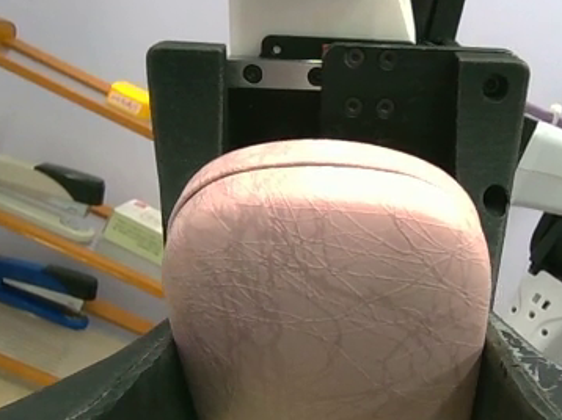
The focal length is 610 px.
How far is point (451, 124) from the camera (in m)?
0.182
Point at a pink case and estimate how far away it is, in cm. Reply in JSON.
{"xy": [328, 268], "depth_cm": 9.7}
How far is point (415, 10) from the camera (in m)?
0.254
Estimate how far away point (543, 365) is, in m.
0.108
